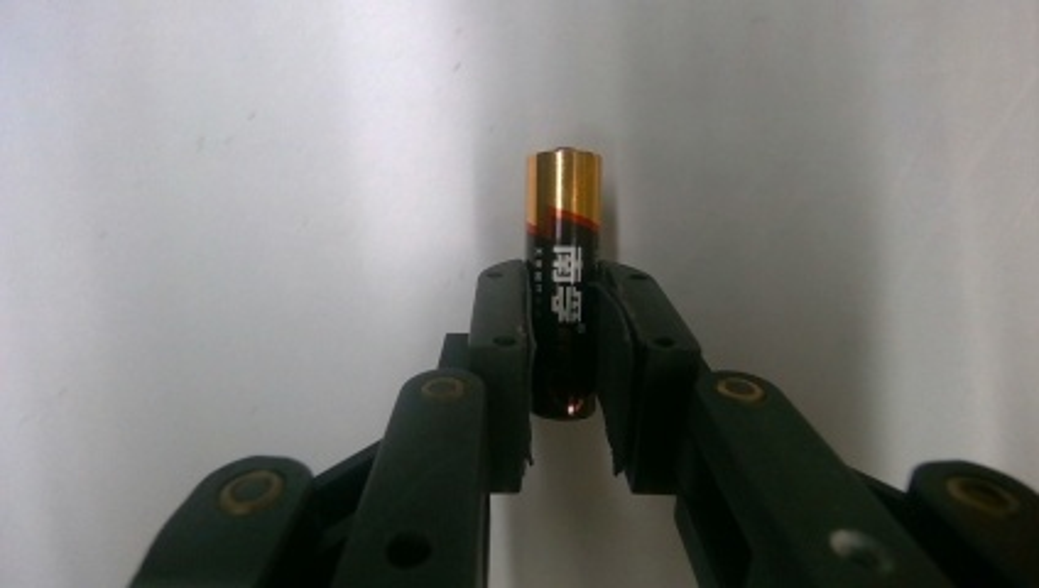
**Where along the depth axis is the black-and-copper battery, counting from the camera, in cm? No need to be exact. Say it as you would aloud.**
Eight centimetres

